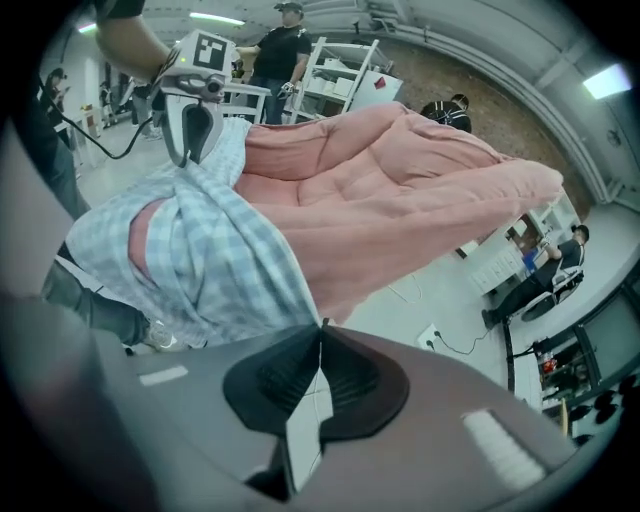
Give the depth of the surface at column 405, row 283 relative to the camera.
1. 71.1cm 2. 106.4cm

2.

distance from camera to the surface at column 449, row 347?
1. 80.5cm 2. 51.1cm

1.

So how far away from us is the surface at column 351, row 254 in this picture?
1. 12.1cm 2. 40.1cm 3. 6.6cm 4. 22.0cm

1.

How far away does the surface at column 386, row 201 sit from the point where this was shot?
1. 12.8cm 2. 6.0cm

1.

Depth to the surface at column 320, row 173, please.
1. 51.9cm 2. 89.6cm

1.

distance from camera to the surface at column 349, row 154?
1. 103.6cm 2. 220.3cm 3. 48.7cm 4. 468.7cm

3.

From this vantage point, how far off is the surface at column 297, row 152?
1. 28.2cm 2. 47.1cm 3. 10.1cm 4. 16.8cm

2.

